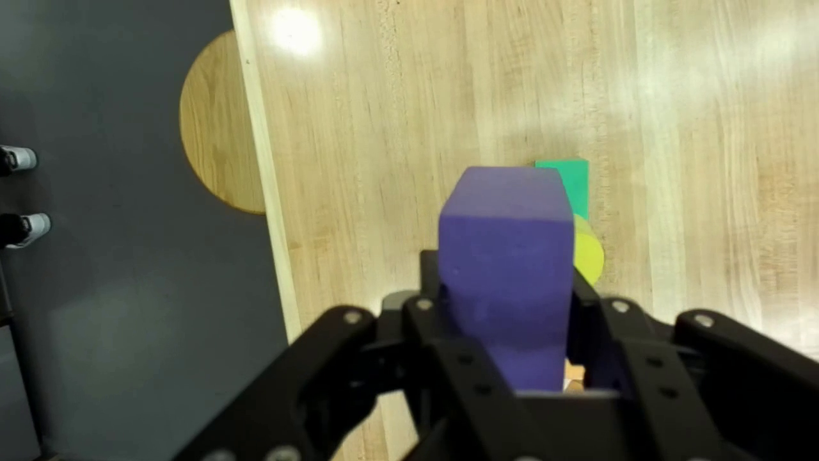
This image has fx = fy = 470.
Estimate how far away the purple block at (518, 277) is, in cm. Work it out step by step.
True size ≈ 3.7 cm
Edges: (440, 276), (572, 279)
Apparent size = √((572 - 440)² + (279 - 276)²) = 132 px
Distance = focal length × true size / apparent size = 470 × 3.7 / 132 = 13.2 cm
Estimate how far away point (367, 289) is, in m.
0.48
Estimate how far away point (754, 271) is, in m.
0.38
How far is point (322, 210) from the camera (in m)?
0.48
